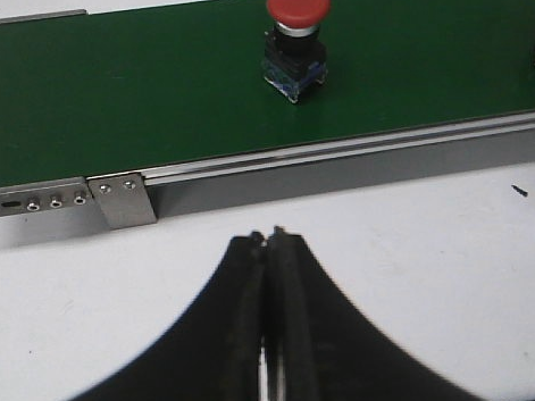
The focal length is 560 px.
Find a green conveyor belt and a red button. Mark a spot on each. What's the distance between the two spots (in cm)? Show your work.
Green conveyor belt: at (86, 95), depth ~ 39.5 cm
Red button: at (299, 5), depth ~ 34.6 cm
Gap across the image ~ 15.6 cm
Depth gap = 39.5 - 34.6 = 4.9 cm
Distance = sqrt(gap across the image**2 + depth gap**2) = sqrt(15.6**2 + 4.9**2) = 16.4 cm
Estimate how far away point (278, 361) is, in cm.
9.2
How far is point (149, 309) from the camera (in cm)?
38.4
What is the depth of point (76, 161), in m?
0.364
